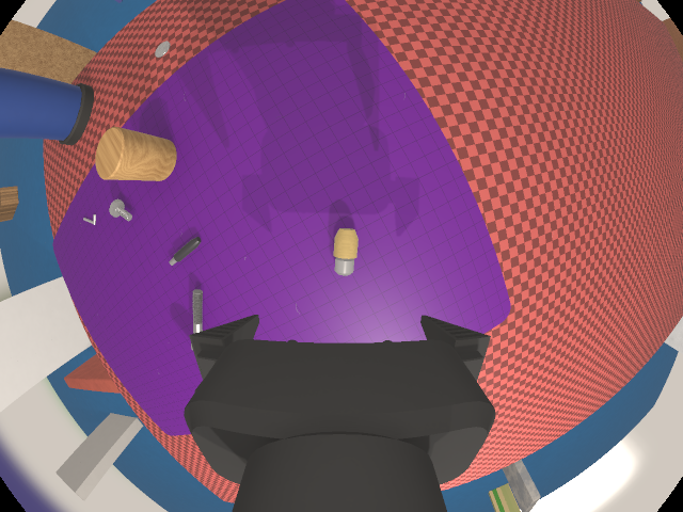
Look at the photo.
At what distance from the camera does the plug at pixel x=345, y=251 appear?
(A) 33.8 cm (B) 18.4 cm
(B) 18.4 cm
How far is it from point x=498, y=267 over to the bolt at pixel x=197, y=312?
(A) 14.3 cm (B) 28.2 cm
(B) 28.2 cm
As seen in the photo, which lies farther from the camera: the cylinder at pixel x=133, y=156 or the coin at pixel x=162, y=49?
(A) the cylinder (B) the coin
(B) the coin
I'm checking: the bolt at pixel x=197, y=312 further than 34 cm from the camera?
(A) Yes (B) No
(B) No
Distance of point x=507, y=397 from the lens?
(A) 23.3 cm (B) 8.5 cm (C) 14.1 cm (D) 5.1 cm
(A) 23.3 cm
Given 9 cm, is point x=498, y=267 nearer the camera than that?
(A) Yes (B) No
(B) No
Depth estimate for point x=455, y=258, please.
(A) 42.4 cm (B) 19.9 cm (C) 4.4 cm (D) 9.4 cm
(B) 19.9 cm
